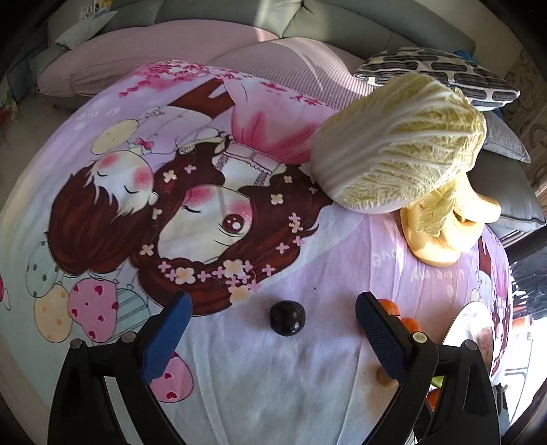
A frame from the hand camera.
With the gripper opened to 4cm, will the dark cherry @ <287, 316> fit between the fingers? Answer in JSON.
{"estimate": true}
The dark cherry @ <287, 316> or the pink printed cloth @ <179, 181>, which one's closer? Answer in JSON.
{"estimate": "dark cherry"}
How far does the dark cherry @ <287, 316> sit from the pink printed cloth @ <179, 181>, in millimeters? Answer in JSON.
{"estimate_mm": 158}
